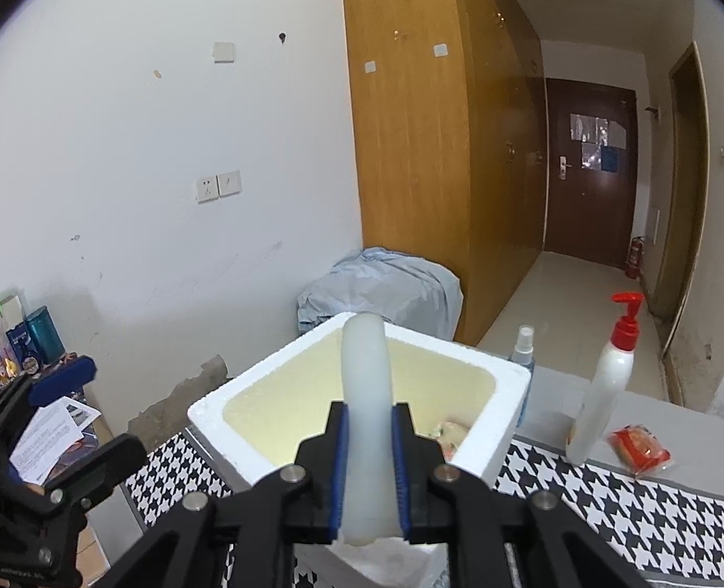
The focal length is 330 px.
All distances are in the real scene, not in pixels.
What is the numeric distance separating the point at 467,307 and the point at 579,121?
2.875m

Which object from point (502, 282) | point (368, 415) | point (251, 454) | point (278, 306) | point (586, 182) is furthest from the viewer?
point (586, 182)

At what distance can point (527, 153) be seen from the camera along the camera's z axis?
2.091 m

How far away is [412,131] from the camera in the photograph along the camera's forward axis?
4.291 ft

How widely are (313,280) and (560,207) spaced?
305.1 centimetres

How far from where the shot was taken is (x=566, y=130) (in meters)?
2.683

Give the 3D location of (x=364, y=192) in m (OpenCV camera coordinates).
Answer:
(0.009, -0.519, 1.606)

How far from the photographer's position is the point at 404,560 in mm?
98

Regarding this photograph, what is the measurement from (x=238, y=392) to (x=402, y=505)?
0.172 m

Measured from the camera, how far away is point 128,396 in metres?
0.870

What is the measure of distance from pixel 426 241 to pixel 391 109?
0.653 m

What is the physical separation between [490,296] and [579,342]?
675 millimetres

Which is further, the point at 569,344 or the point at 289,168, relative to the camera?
the point at 569,344

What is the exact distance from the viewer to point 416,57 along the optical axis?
3.703 feet

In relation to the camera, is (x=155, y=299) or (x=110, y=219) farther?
(x=155, y=299)

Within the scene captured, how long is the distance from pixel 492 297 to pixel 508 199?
623mm

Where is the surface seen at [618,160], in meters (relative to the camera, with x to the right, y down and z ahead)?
(2.674, -1.519, 2.417)

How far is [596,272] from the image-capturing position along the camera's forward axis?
2709 mm

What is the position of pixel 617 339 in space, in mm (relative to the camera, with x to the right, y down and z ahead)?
(240, 36, 232)

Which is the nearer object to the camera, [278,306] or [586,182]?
[278,306]

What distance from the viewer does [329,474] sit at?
0.247 feet

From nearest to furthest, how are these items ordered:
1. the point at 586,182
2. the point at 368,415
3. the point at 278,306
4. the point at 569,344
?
1. the point at 368,415
2. the point at 278,306
3. the point at 569,344
4. the point at 586,182

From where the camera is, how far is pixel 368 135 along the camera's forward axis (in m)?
1.453
